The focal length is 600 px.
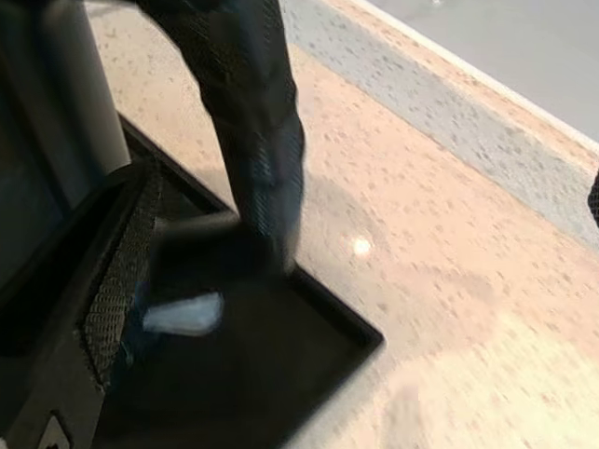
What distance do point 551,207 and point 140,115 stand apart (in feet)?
0.729

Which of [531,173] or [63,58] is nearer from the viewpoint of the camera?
[63,58]

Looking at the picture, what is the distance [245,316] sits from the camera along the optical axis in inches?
10.25

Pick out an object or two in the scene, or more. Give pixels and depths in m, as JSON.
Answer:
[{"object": "kettle handle", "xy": [245, 79], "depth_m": 0.129}]

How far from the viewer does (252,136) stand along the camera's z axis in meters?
0.142

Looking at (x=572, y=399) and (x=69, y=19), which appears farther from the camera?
(x=572, y=399)

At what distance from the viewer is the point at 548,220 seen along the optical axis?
30.3 centimetres

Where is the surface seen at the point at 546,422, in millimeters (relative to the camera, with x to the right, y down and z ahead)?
(102, 82, 247)

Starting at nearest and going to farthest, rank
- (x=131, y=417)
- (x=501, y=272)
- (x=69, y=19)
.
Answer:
(x=69, y=19)
(x=131, y=417)
(x=501, y=272)

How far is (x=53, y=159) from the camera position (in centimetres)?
15.3

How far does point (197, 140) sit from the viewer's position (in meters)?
0.323

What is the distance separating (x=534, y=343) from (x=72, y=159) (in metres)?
0.209

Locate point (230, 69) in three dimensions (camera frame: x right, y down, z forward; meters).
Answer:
(-0.014, -0.033, 0.127)

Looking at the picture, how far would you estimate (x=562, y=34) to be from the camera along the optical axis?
0.855 feet

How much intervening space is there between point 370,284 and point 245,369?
0.073 metres

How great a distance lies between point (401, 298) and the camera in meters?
0.279

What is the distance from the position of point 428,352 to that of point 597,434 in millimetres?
76

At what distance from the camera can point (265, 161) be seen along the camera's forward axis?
0.487 ft
